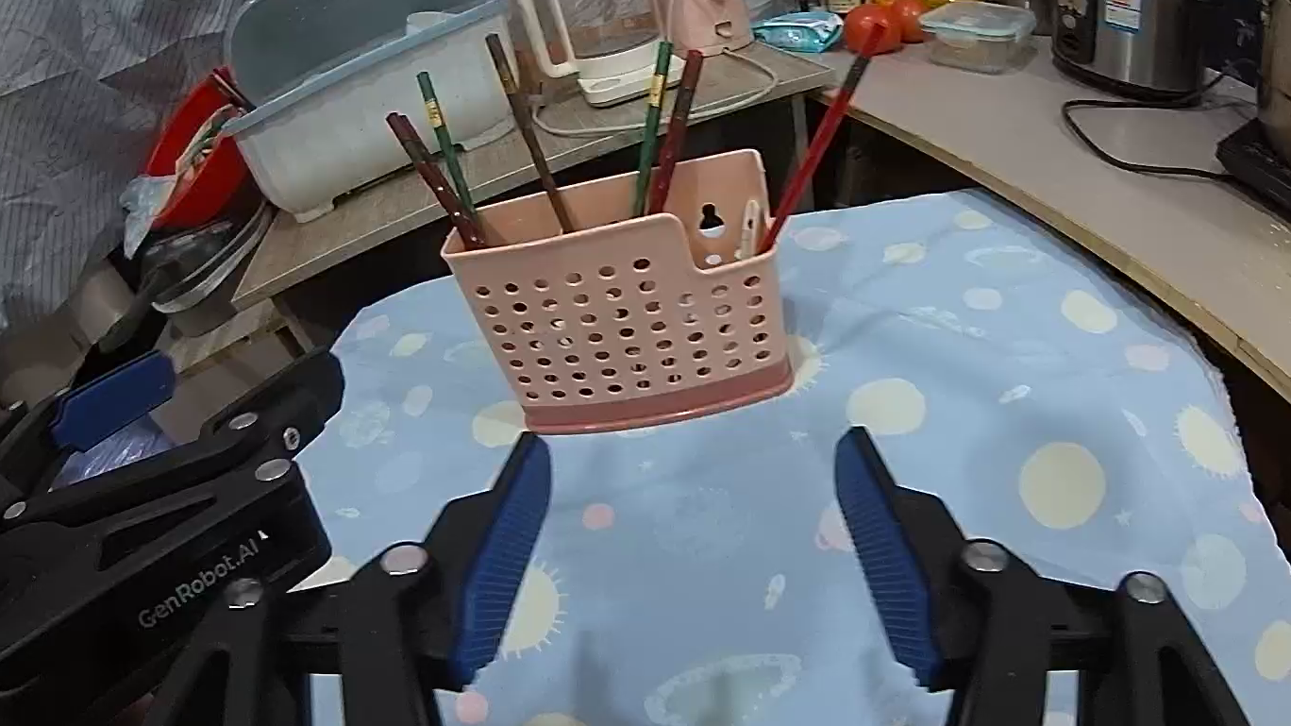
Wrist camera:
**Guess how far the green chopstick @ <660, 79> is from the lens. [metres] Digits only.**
0.321

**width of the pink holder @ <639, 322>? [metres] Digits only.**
0.177

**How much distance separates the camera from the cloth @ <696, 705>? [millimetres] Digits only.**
224

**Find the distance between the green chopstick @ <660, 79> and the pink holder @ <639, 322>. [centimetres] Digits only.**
14.0

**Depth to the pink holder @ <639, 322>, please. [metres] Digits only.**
0.331

